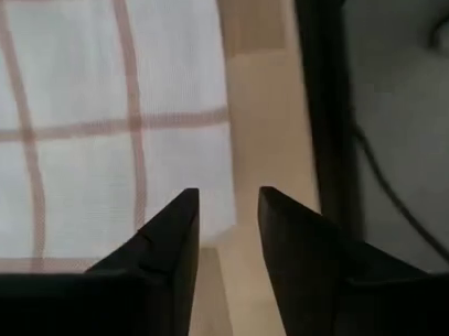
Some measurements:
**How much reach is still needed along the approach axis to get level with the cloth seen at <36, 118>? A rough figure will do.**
3 in

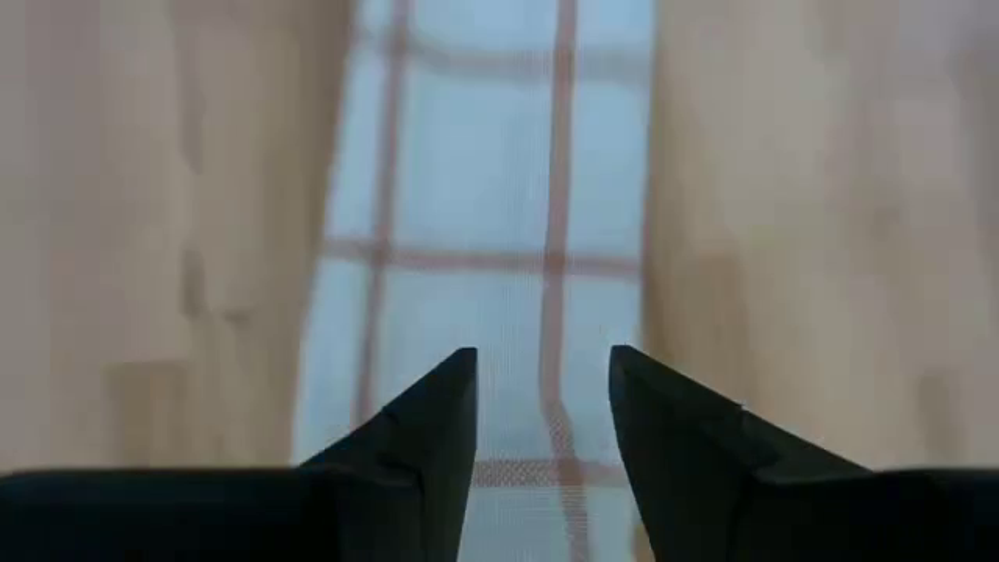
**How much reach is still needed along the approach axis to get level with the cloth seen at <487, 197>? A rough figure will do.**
3 in

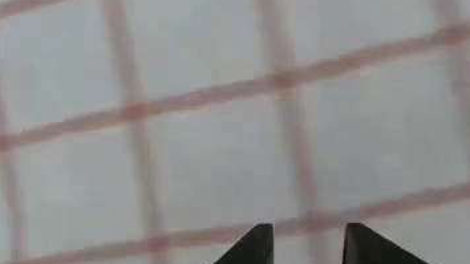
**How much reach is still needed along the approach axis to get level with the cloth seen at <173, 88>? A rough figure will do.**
4 in

